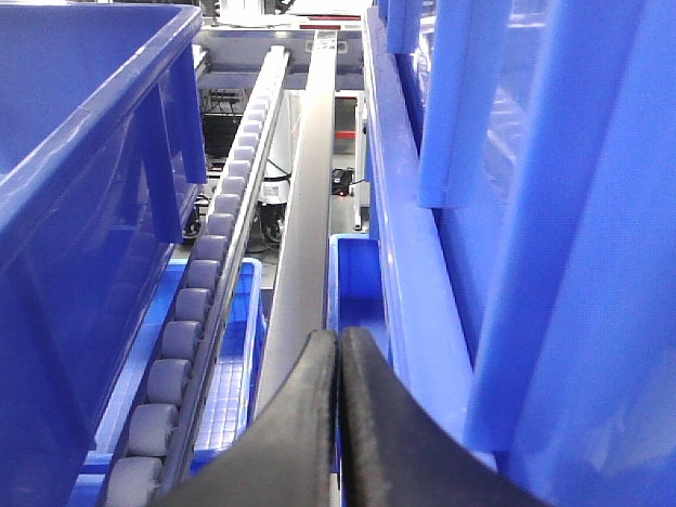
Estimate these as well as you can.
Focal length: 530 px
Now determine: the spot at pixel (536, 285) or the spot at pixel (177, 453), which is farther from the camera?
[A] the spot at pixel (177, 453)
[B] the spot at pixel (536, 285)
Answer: A
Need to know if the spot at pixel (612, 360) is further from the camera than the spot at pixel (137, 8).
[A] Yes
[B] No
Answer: B
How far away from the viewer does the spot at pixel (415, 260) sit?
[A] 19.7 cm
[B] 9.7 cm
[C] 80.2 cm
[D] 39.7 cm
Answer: A
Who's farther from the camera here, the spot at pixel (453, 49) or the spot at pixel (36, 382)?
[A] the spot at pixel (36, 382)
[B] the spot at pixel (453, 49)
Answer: A
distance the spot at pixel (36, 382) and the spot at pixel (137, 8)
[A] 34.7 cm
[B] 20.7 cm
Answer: A
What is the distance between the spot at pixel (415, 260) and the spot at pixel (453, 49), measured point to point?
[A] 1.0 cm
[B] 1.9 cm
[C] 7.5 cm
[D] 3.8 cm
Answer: C
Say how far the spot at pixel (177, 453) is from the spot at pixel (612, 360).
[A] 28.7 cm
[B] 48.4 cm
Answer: A
